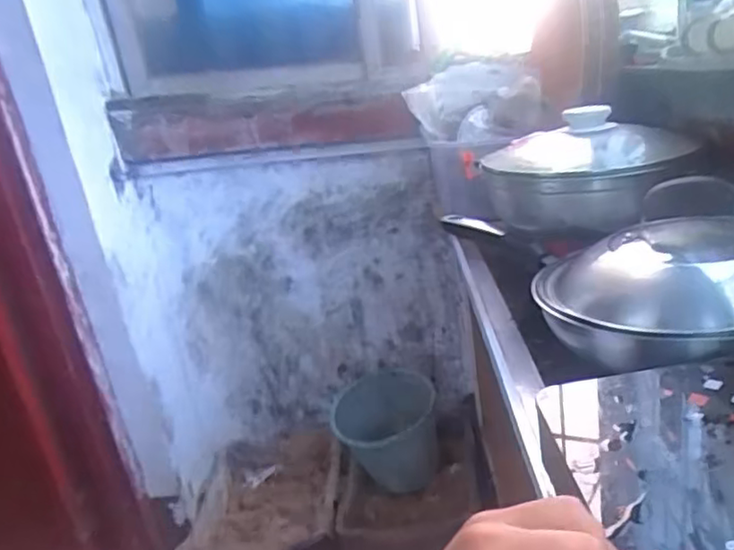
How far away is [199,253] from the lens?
1.785 m

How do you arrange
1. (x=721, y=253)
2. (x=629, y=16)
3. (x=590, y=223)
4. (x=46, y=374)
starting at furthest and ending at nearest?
(x=46, y=374) > (x=629, y=16) > (x=590, y=223) > (x=721, y=253)

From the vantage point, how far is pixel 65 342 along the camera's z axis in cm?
149.3

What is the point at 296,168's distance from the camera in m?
1.647

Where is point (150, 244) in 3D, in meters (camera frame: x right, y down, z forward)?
(-0.480, -0.068, 1.606)

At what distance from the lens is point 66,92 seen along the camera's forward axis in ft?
5.241

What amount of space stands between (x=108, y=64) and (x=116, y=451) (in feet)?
3.004

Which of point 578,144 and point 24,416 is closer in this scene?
point 578,144

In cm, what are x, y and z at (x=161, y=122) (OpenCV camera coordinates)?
(-46.3, -35.5, 164.7)

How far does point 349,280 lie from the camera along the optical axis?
1.739 meters

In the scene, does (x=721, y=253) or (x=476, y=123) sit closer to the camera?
(x=721, y=253)

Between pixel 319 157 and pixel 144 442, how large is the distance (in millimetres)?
751

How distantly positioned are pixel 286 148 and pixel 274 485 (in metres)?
0.854

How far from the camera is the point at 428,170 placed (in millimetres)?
1627

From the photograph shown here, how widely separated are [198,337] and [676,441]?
5.111ft

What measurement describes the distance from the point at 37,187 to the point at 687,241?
4.159 ft

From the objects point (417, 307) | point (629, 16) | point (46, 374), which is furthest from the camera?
point (417, 307)

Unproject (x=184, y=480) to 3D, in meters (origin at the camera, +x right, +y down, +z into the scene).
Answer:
(-0.442, 0.515, 1.708)

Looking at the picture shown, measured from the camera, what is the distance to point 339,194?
1641mm

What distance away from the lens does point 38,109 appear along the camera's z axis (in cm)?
143.8

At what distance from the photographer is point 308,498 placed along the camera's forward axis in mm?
1630

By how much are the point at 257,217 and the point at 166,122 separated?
0.294 meters
